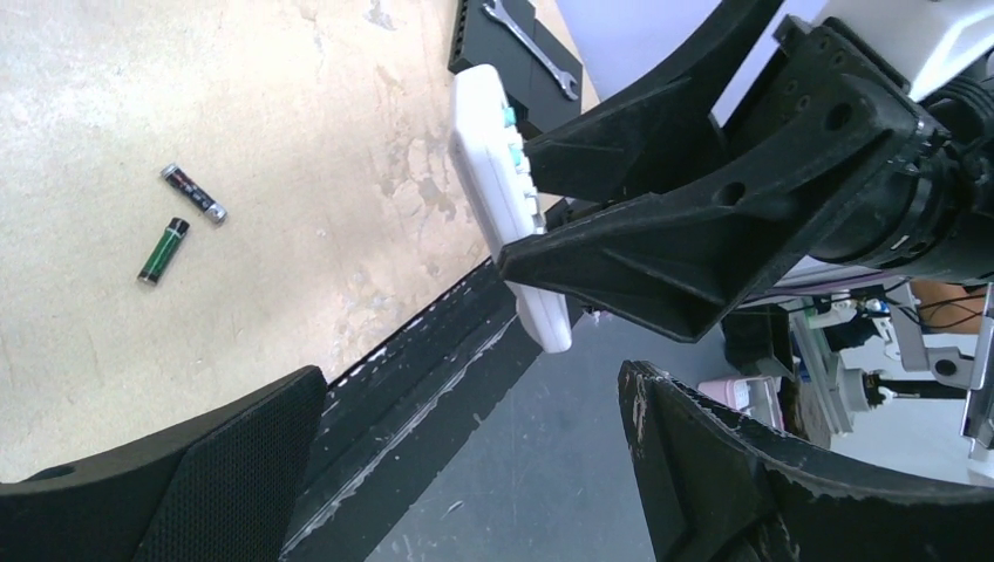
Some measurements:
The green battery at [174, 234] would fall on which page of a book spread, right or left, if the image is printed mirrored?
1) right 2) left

1

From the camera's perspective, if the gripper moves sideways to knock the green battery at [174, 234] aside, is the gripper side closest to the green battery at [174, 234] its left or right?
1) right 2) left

2

